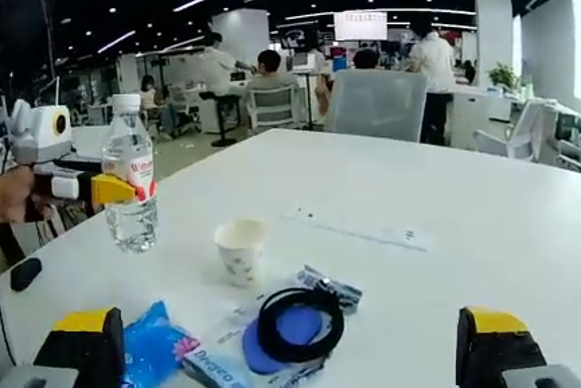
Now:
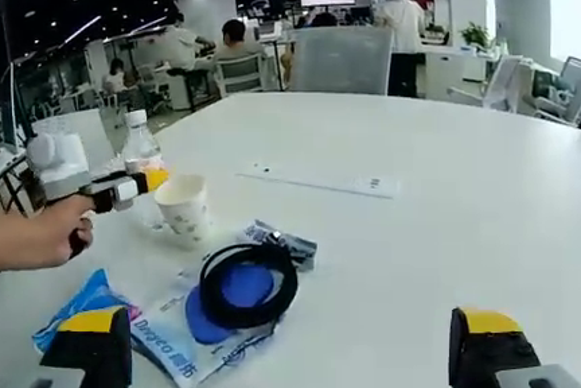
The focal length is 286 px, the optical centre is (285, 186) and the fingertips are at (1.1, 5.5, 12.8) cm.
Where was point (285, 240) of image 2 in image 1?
[334, 287]
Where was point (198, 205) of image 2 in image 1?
[256, 251]
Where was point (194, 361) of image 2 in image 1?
out of view
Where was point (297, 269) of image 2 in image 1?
[343, 312]
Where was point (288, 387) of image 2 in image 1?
out of view
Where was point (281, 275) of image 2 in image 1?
[329, 317]
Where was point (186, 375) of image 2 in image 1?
out of view
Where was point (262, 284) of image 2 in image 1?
[313, 324]
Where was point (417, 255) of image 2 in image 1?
[446, 304]
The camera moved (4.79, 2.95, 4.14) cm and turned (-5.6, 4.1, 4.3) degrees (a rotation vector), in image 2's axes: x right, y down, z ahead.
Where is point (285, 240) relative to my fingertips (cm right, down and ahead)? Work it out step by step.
Same point in image 1: (334, 287)
Lens distortion: too large to triangulate
Depth ≈ 33.5 cm
Right of the camera = (x − centre x) × depth ÷ focal length = (285 − 285) × 33.5 ÷ 286 = 0.0 cm
Down from the camera = (y − centre y) × depth ÷ focal length = (240 − 186) × 33.5 ÷ 286 = 6.3 cm
From the fingertips = (right, down, depth) − fingertips = (0.0, 6.3, 33.5) − (1.1, 5.5, 12.8) = (-1.1, 0.8, 20.7) cm
Between the fingers? no
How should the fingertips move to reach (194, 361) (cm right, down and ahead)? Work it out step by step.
Same point in image 1: out of view, so can't triangulate
Depth ≈ 22.0 cm
Right of the camera ≈ -8.5 cm
Down from the camera ≈ 16.3 cm
From the fingertips = (right, down, depth) − fingertips = (-8.5, 16.3, 22.0) − (1.1, 5.5, 12.8) = (-9.6, 10.8, 9.2) cm
Between the fingers? no
